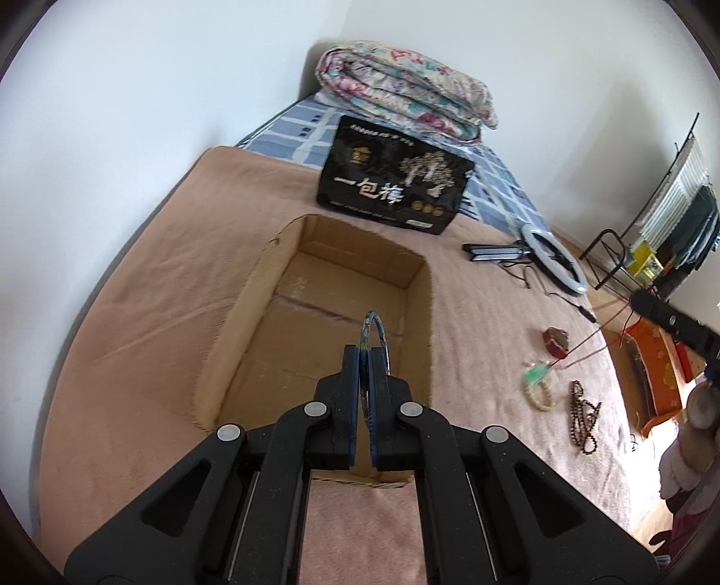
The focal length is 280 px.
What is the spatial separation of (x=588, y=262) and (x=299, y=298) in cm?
219.5

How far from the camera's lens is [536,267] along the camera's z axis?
0.553m

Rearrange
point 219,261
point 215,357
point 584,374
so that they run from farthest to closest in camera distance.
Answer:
1. point 584,374
2. point 219,261
3. point 215,357

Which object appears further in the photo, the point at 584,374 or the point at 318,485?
the point at 584,374

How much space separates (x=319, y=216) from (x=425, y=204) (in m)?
0.200

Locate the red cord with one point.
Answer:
(579, 345)

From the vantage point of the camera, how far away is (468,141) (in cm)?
98.4

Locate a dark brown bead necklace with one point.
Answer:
(583, 419)

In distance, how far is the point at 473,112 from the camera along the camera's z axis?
0.858m

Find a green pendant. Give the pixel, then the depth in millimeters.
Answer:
[538, 374], 348 millimeters

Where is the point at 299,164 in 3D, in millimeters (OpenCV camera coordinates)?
(-129, -249, 532)

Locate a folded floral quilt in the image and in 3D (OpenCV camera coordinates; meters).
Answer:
(405,96), at (0.166, -0.712, 0.870)

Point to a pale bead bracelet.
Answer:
(540,396)

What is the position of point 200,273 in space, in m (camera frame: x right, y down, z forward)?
(-0.186, -0.012, 0.284)

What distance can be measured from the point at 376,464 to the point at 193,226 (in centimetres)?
37.2

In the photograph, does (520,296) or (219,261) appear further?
(520,296)

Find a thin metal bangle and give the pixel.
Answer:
[375, 335]

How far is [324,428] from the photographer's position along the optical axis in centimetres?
7.3

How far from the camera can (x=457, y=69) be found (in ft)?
3.523

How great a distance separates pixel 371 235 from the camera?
12.88 inches

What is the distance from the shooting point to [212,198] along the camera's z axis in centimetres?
36.9

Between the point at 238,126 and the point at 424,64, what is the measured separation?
714mm

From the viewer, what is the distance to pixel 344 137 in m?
0.359
